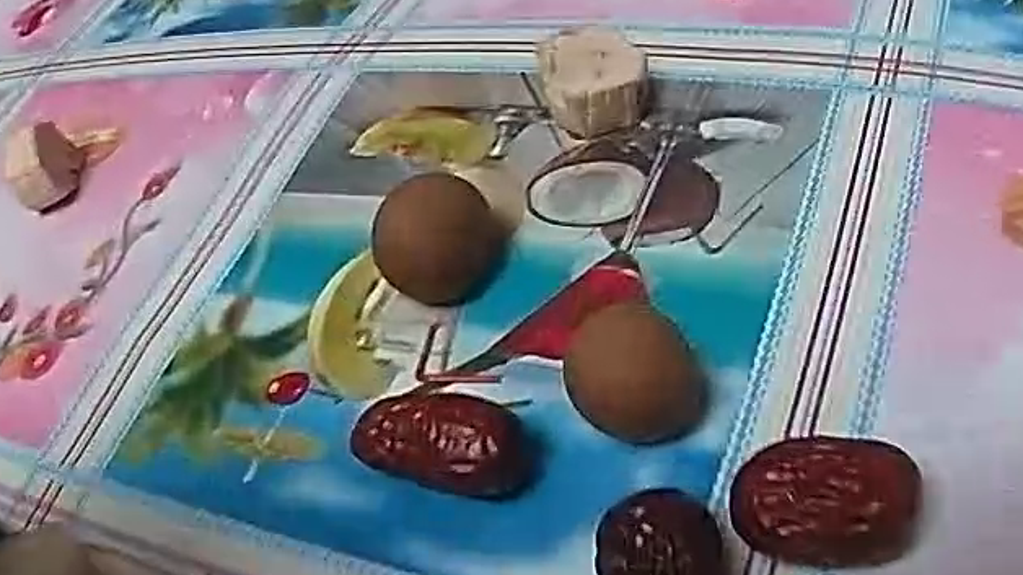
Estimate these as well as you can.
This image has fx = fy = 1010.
Question: Can u tell how long the brown fruit at x=813, y=499 is
(Unit: cm) Format: JSON
Answer: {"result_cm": 3}

Question: Which of these two is further from the camera: the beige chunk at x=587, y=72, the brown fruit at x=813, y=499? Format: JSON
Answer: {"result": "beige chunk"}

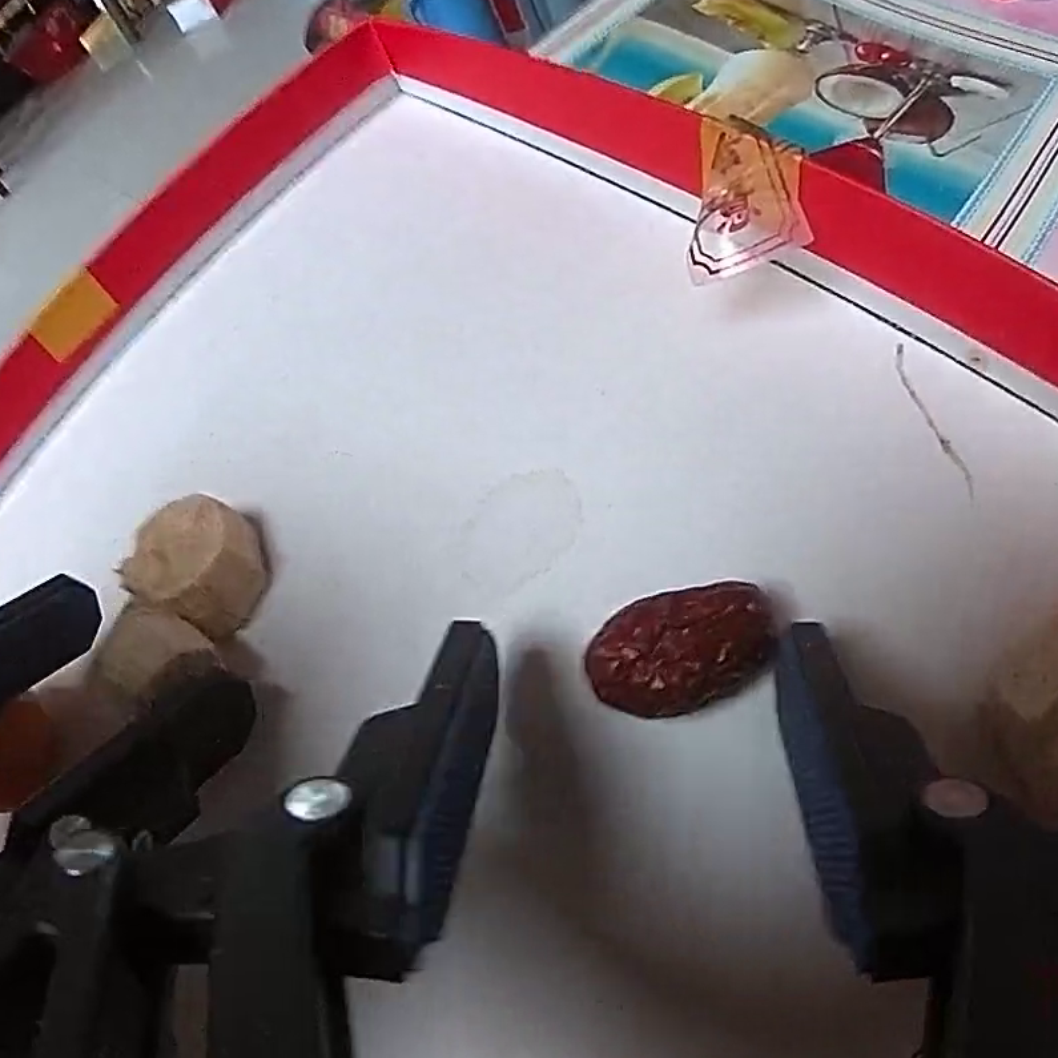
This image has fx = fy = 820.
Question: Can u tell how long the wrinkled red date at x=679, y=650 is
(Unit: cm) Format: JSON
Answer: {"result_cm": 3}

